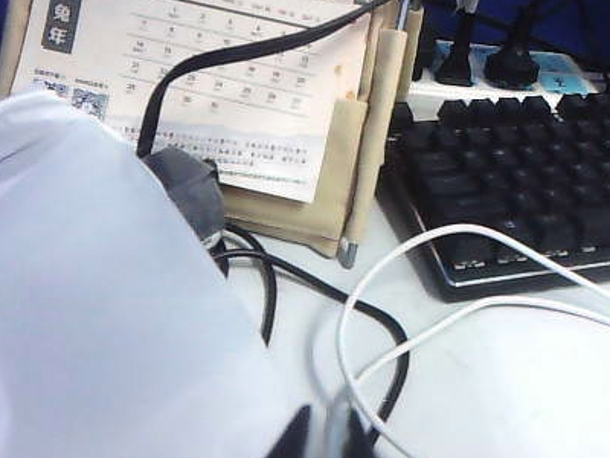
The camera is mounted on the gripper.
Lining my fingers up with the white bag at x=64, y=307 takes a sideways move of 4.1 inches to the left.
To be level with the white bag, the gripper must still advance 4.5 inches.
